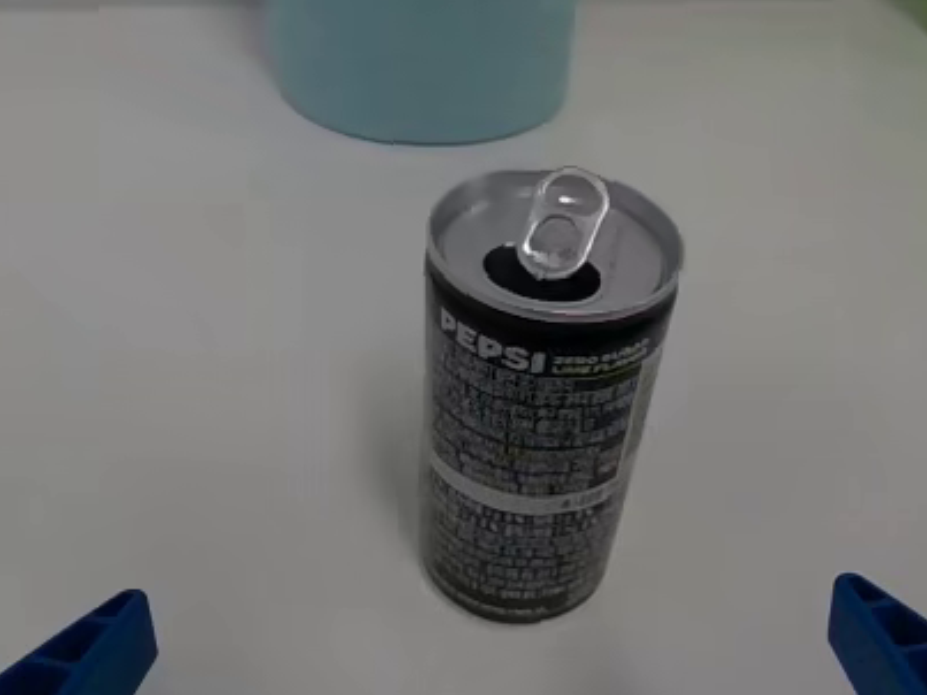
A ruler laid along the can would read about 11 centimeters.
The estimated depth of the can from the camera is 17 centimeters.
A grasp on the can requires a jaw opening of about 5 centimeters.
